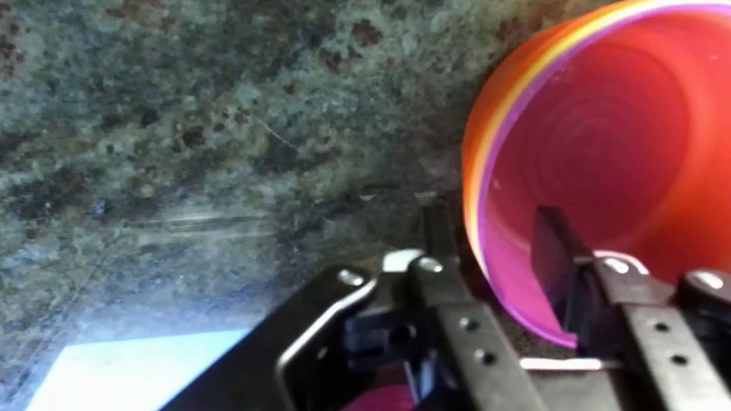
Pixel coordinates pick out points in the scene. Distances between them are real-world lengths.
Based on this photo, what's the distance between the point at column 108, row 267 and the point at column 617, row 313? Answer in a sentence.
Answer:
Going straight from the point at column 108, row 267 to the point at column 617, row 313 covers 196 millimeters.
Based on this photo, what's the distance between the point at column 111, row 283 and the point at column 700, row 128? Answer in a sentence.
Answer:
Going straight from the point at column 111, row 283 to the point at column 700, row 128 covers 241 millimeters.
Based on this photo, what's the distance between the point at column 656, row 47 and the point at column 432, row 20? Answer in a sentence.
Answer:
Going straight from the point at column 656, row 47 to the point at column 432, row 20 covers 82 millimeters.
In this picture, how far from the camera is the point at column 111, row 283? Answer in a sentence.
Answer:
The range from the camera to the point at column 111, row 283 is 228 millimeters.
